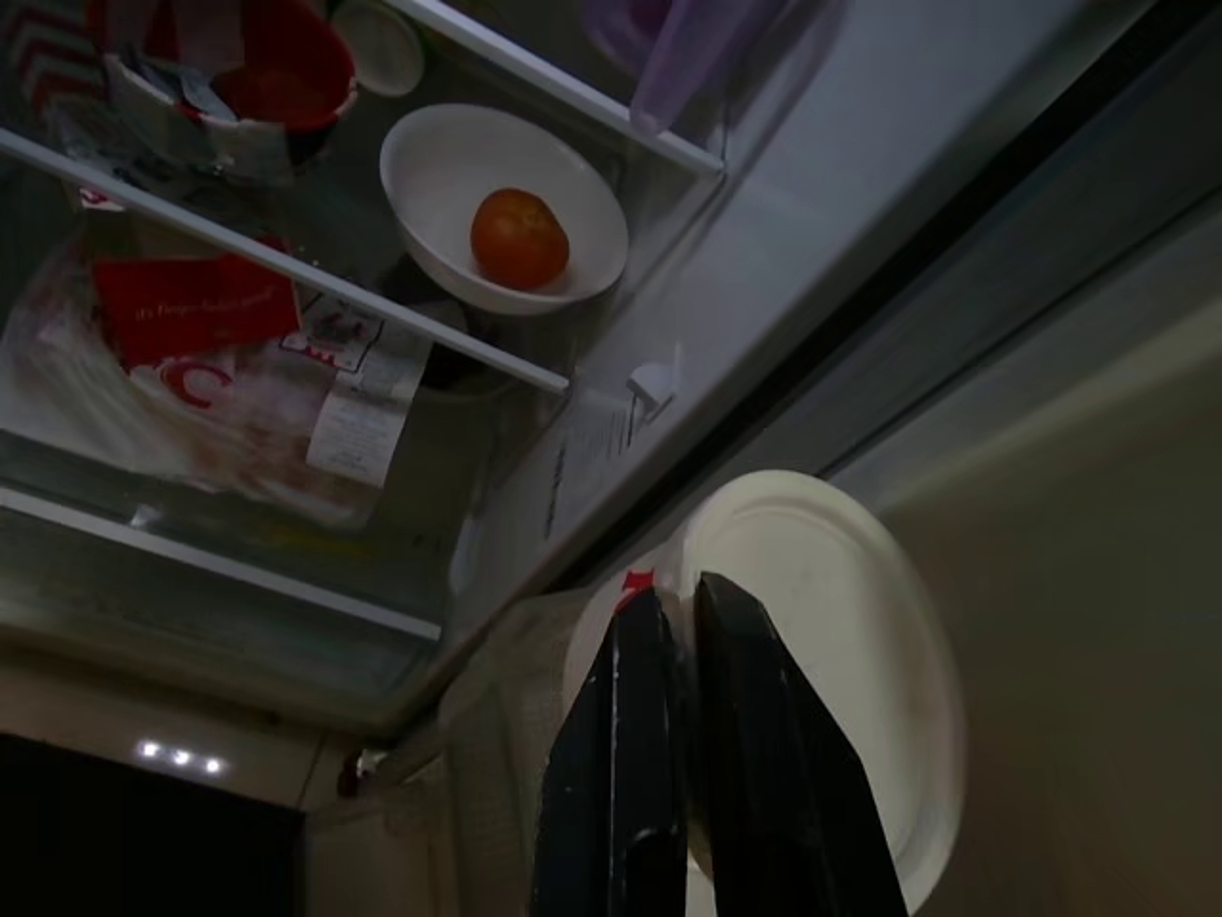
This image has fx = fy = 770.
Prompt: Suppose a life-size photo of the tomato located at (520, 243) is scaled to the real-world size of the white bowl located at (482, 142). Does it get enlarged?
Response: Yes.

Prompt: To move the white lid off the picture by the shortest route, should it be slid left or right?
Response: Left.

Prompt: Which side should I shove the white lid from, left or right, so it slides out of the frame across the closer side edge?
Response: Right.

Prompt: Pulling the white round-lidded container located at (837, 587) toward the side edge of the photo it's closest to: left or right?
Response: Right.

Prompt: If you stood opposite the camera facing the lens, which side is the white round-lidded container located at (837, 587) on, right or left?
Response: Left.

